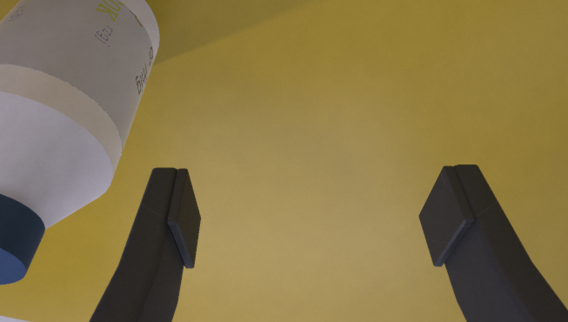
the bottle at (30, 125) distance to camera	10.3 cm.
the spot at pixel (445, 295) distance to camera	42.2 cm.
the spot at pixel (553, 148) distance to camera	24.7 cm.
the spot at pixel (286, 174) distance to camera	26.0 cm.
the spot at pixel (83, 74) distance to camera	11.9 cm.
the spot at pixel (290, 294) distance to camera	41.3 cm.
